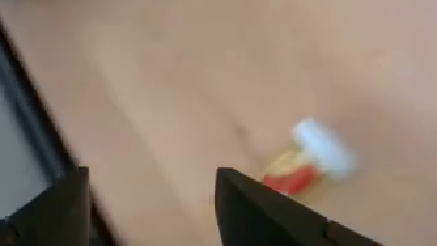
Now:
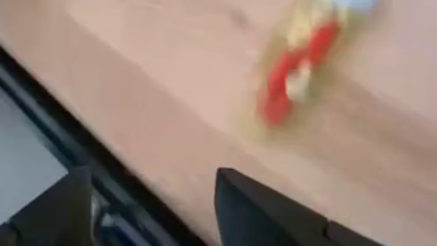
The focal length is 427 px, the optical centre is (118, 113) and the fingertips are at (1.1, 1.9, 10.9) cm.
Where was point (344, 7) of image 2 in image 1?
[323, 164]
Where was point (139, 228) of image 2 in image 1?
out of view
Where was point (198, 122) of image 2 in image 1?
[173, 193]
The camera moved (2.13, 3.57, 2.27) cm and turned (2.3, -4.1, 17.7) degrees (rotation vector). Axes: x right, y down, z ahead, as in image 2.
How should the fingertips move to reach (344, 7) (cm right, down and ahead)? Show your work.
Match in image 1: (323, 164)
Lens distortion: small
Corrected for the turn = (323, 164) rotated by (-2.3, 4.1, -17.7) degrees = (371, 111)
Disparity in y = 111 − 7 = 104 px
Pixels from centre = 111 − 113 = -2 px
Depth = (focal length × move down − pixels from centre × move ahead) ÷ disparity = (427 × 3.57 − (-2) × 2.27) ÷ 104 = (1524.39 − (-4.54)) ÷ 104 = 1528.93 ÷ 104 = 14.7 cm
Right of the camera = (x − centre x) × depth ÷ focal length = (344 − 118) × 14.7 ÷ 427 = 7.8 cm
Down from the camera = (y − centre y) × depth ÷ focal length = (7 − 113) × 14.7 ÷ 427 = -3.6 cm
From the fingertips = (right, down, depth) − fingertips = (7.8, -3.6, 14.7) − (1.1, 1.9, 10.9) = (6.7, -5.5, 3.8) cm
Would closing now pinch that exact spot? no
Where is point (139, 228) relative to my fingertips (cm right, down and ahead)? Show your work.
Match in image 1: out of view, so can't triangulate
Estimated depth ≈ 20.9 cm
Right of the camera = (x − centre x) × depth ÷ focal length = (139 − 118) × 20.9 ÷ 427 = 1.0 cm
Down from the camera = (y − centre y) × depth ÷ focal length = (228 − 113) × 20.9 ÷ 427 = 5.6 cm
From the fingertips = (right, down, depth) − fingertips = (1.0, 5.6, 20.9) − (1.1, 1.9, 10.9) = (-0.1, 3.7, 10.0) cm
Would closing now pinch that exact spot? no
